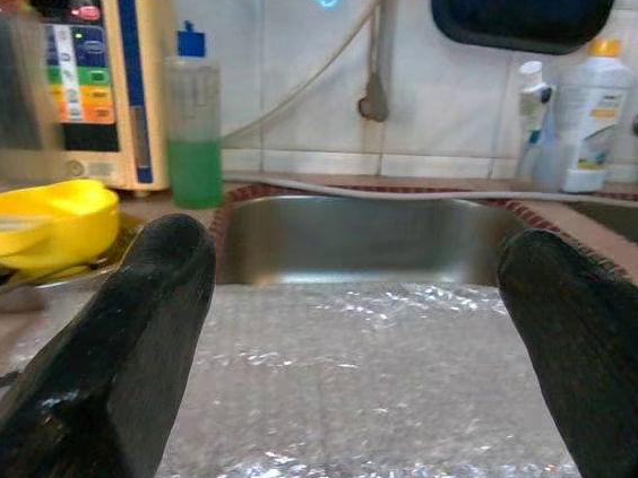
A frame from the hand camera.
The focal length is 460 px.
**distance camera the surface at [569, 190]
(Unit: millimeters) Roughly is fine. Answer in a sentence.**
The distance from the camera to the surface at [569, 190] comes out to 689 millimeters.

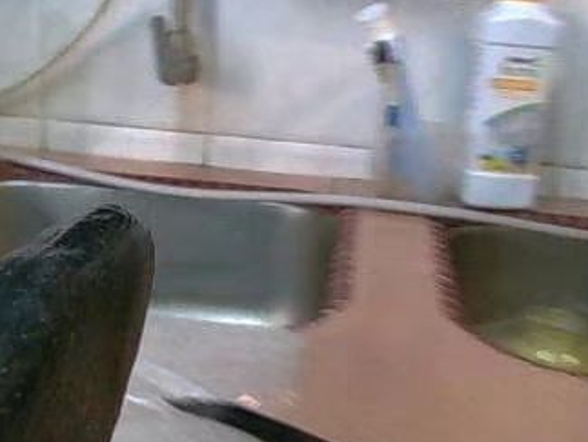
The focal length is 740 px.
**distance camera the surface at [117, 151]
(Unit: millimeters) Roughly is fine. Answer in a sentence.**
The distance from the camera to the surface at [117, 151] comes out to 822 millimeters.

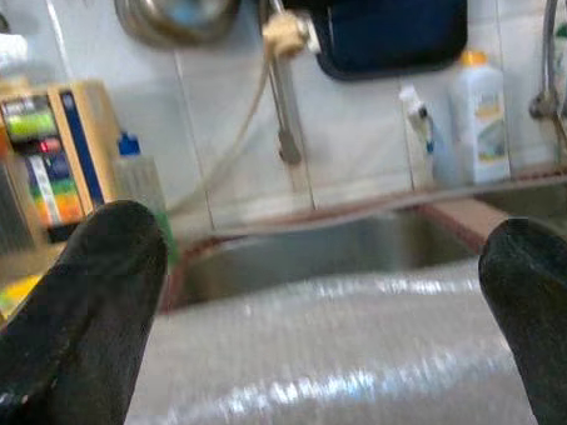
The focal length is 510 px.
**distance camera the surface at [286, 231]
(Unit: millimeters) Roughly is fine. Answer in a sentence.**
The distance from the camera to the surface at [286, 231] comes out to 845 millimeters.

